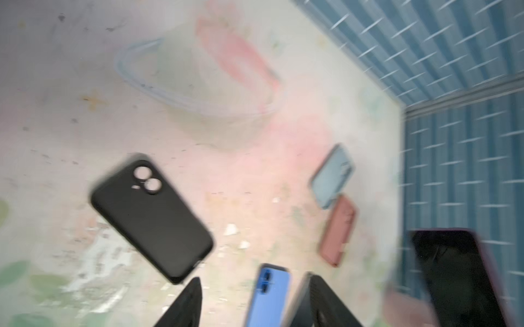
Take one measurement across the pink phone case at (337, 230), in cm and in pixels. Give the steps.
Real size: about 15.0 cm
Opposite edges: (326, 261), (349, 200)
Apparent size = sqrt((349 - 326)^2 + (261 - 200)^2) = 65 px
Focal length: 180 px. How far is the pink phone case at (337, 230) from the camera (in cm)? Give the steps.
Depth = focal length * real size / apparent size = 180 * 15.0 / 65 = 41.5 cm
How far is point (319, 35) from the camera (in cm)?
44.2
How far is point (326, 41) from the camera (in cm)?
45.6
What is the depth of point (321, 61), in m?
0.440
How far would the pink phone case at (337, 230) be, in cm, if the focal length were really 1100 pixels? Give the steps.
Depth = focal length * real size / apparent size = 1100 * 15.0 / 65 = 253.8 cm
